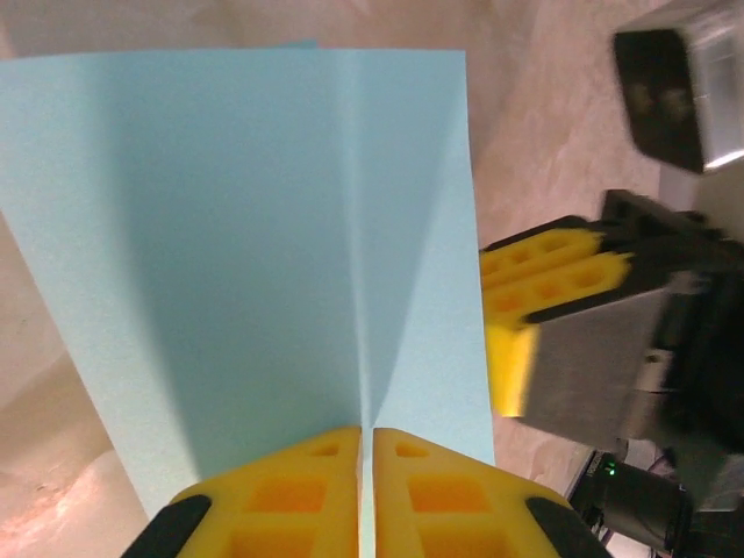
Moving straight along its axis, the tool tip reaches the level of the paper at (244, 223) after 0.011 m.
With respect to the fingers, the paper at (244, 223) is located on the left.
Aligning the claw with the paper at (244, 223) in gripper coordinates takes 0.023 m left and 0.045 m up.
